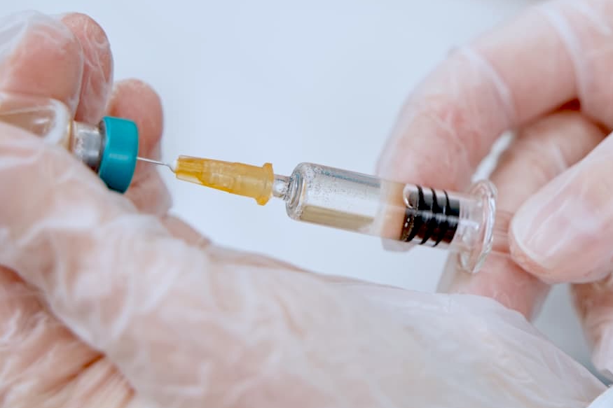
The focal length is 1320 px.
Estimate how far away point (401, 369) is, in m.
0.236
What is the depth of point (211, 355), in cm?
22.4
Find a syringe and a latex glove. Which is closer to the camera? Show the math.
Syringe: at (362, 204), depth ≈ 26.9 cm
Latex glove: at (194, 341), depth ≈ 22.4 cm
Compare the depths: 22.4 < 26.9
Closer: latex glove
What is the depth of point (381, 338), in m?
0.238
